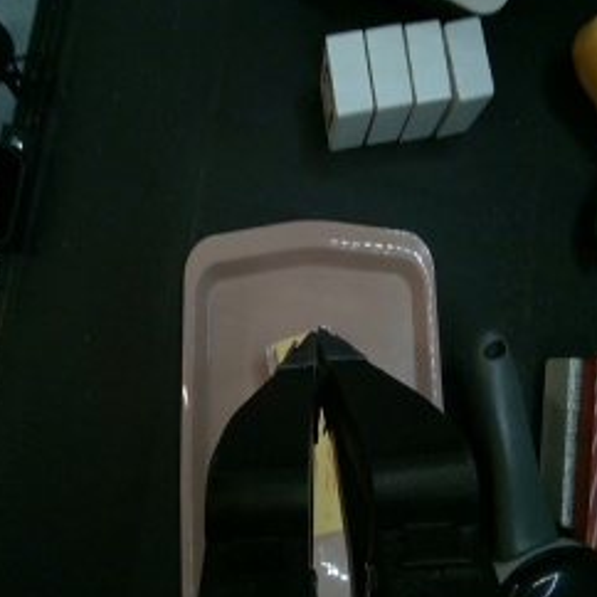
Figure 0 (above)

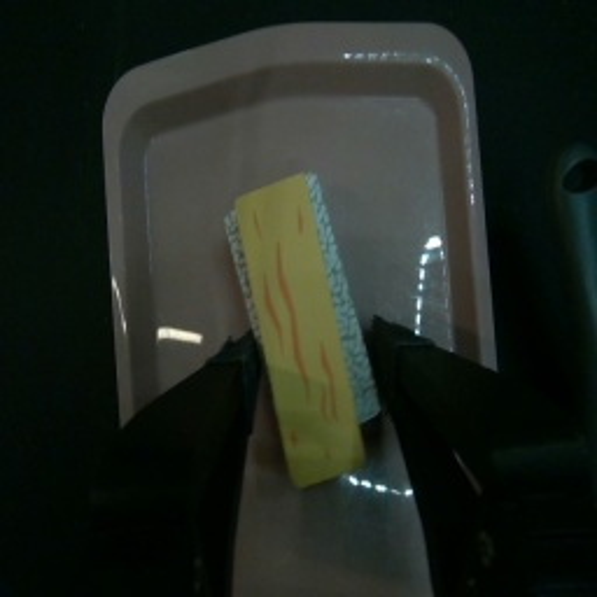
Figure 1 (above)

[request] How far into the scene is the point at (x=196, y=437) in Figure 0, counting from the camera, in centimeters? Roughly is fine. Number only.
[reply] 20
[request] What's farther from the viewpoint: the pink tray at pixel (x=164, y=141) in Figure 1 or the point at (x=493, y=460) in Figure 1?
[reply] pink tray at pixel (x=164, y=141) in Figure 1
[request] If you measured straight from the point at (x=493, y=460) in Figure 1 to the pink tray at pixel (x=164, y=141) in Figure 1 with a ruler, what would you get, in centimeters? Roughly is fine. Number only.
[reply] 13
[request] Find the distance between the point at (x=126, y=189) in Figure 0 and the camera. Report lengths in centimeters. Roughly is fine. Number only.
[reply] 22
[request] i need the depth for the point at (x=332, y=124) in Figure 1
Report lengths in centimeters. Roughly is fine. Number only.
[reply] 14
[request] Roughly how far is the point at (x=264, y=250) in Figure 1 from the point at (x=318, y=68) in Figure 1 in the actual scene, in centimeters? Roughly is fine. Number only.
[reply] 6
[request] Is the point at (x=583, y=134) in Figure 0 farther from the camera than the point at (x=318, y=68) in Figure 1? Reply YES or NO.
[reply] YES.
